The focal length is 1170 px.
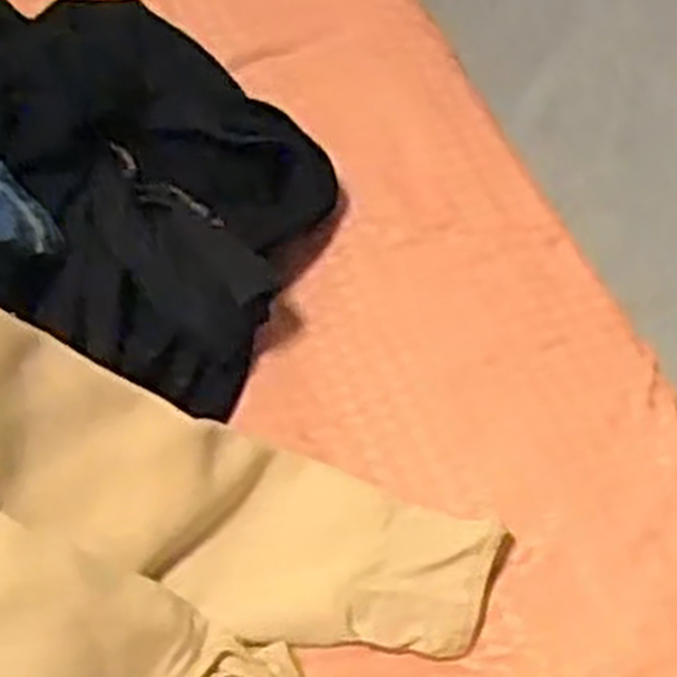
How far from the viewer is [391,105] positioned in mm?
783

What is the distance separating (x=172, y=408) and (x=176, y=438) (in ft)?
0.051

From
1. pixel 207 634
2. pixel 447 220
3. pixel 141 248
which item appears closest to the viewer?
pixel 207 634

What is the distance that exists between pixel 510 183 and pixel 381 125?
0.308 ft

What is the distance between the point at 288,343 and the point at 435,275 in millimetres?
97

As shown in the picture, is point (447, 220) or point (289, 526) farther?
point (447, 220)

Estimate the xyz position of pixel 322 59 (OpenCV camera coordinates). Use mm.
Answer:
(-11, -192, 811)

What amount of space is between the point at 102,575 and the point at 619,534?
0.854 ft

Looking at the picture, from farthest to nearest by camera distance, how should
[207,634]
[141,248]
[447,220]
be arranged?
[447,220] > [141,248] > [207,634]

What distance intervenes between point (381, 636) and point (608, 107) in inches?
39.41

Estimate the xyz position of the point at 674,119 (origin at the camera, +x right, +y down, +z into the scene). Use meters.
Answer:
(0.409, -0.265, 1.418)

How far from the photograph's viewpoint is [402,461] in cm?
63.5

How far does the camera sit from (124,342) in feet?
2.082

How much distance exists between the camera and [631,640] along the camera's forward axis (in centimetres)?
56.3

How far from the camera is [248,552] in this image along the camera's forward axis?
603mm

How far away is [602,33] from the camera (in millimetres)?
1512

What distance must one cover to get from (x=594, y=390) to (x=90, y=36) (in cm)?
41.4

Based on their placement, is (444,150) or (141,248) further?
(444,150)

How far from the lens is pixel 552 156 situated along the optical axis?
1378mm

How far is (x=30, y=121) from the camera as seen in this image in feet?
2.189

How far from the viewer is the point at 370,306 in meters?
0.694

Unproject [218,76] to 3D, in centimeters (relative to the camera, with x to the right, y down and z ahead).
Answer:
(-7.9, -17.3, 78.0)

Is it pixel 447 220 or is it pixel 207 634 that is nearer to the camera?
pixel 207 634
